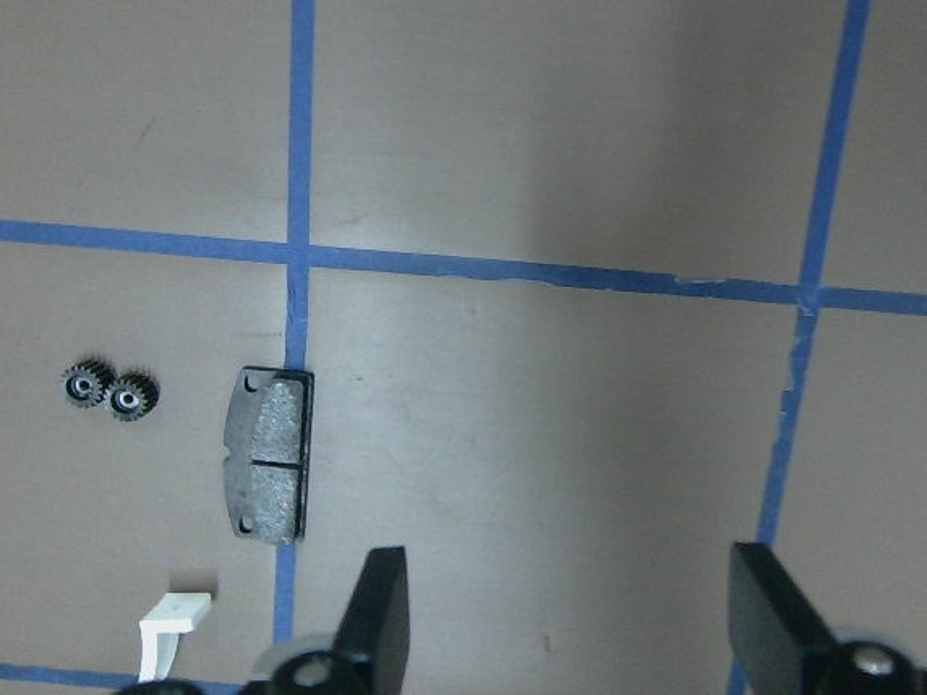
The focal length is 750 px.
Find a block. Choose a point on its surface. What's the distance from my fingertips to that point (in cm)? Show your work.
Where the fingertips would meet: pixel (566, 578), depth ≈ 16.0 cm
Block: pixel (271, 452), depth ≈ 36.5 cm
Ahead = object depth - fingertip depth = 36.5 - 16.0 = 20.5 cm
Right of the fingertips ≈ -12.8 cm
Down from the fingertips ≈ 1.2 cm
Distance = √(ahead² + right² + down²) = √(20.5² + (-12.8)² + 1.2²) = 24.2 cm
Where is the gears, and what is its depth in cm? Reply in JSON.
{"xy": [111, 391], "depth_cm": 35.7}
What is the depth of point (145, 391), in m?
0.361
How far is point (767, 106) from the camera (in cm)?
33.6
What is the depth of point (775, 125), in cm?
33.8
